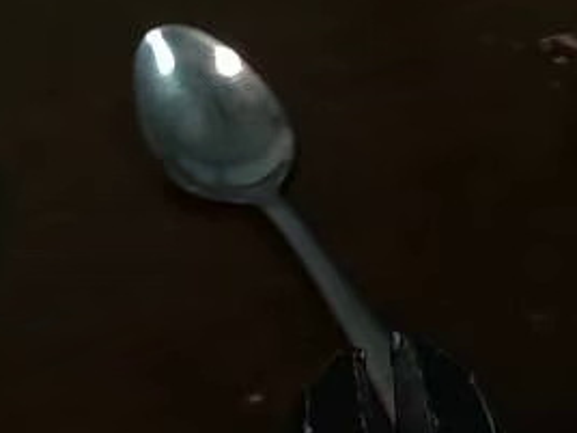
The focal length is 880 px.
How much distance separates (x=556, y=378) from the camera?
207 millimetres

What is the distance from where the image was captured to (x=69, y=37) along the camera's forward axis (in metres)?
0.33

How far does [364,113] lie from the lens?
275 mm

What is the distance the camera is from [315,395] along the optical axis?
92 mm

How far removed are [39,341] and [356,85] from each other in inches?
4.97

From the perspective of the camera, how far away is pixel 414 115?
272mm

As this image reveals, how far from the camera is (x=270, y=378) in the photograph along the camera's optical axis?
219mm

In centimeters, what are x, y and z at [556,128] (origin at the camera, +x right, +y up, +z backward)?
(8.1, 2.7, -26.3)

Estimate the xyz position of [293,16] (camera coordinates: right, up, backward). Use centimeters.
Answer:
(0.2, 7.1, -31.7)

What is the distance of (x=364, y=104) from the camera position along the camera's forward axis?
27.8cm

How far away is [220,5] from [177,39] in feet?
0.23

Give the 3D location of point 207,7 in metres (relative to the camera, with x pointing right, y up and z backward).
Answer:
(-0.029, 0.077, -0.328)

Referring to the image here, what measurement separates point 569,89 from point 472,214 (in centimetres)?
6.1

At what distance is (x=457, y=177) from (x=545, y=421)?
0.08 metres

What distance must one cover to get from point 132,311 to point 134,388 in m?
0.02

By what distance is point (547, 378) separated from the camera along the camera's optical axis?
207 millimetres

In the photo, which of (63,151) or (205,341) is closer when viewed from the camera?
(205,341)

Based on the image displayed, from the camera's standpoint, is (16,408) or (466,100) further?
(466,100)

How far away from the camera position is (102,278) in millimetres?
246

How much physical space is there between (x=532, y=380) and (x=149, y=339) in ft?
0.32
